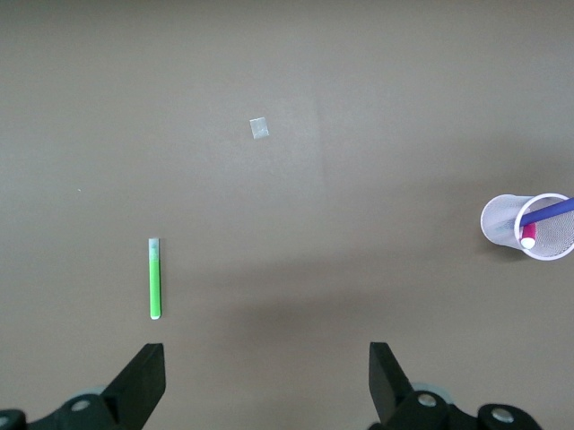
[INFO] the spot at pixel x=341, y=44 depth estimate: 0.532 m.
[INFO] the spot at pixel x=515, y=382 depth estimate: 0.575 m.
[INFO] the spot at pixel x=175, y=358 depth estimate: 0.575 m.
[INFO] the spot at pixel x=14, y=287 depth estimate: 0.567 m.
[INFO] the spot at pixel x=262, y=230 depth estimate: 0.557 m.
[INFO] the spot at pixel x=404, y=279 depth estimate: 0.562 m.
